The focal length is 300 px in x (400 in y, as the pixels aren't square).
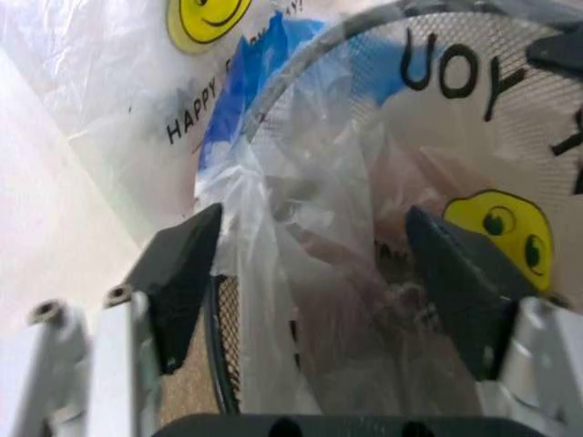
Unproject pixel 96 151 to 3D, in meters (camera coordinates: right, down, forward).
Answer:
(-0.169, -0.045, 0.252)

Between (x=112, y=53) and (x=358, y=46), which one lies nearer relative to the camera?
(x=358, y=46)

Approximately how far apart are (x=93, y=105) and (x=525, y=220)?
1.102 feet

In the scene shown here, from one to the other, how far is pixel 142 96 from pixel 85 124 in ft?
0.16

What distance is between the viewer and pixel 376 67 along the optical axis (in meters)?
0.19

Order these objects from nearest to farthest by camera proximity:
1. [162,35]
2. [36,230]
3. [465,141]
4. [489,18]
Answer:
1. [489,18]
2. [465,141]
3. [162,35]
4. [36,230]

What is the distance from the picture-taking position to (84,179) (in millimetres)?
339

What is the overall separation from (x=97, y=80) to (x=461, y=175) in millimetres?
286

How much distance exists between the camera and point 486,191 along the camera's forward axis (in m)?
0.21

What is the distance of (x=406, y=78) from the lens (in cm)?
19.3

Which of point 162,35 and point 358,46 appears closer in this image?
point 358,46

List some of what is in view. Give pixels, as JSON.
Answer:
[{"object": "garbage bag", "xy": [328, 274]}]

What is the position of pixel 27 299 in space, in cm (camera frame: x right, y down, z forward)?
(-32.9, 7.4, 36.5)

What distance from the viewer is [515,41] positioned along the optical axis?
0.543ft

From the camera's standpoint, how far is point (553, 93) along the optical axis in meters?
0.17

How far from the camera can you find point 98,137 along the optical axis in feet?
0.82

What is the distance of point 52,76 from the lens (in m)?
0.22

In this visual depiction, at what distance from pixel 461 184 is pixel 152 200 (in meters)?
0.28
